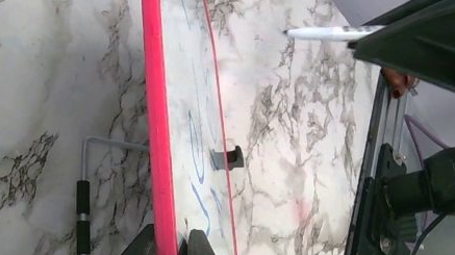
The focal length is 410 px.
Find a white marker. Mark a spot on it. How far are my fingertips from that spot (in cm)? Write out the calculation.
Where the fingertips would meet: pixel (171, 240), depth: about 14.9 cm
White marker: pixel (343, 33), depth: about 26.9 cm
Ahead = object depth - fingertip depth = 26.9 - 14.9 = 12.0 cm
Right of the fingertips: about 10.8 cm
Down from the fingertips: about -12.2 cm
Straight-line distance = sqrt(ahead^2 + right^2 + down^2) = sqrt(12.0^2 + 10.8^2 + (-12.2)^2) = 20.2 cm
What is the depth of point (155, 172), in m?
0.125
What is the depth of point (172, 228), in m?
0.121
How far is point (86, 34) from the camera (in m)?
0.370
